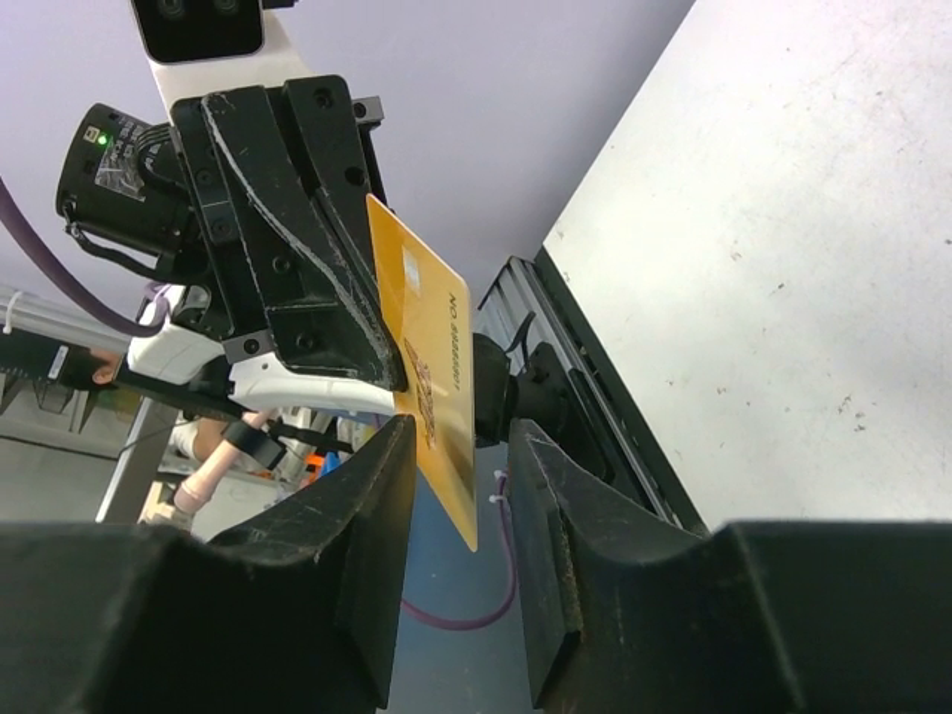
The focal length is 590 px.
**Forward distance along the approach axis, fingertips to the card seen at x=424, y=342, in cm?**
1.4 cm

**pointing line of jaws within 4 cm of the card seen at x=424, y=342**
Yes

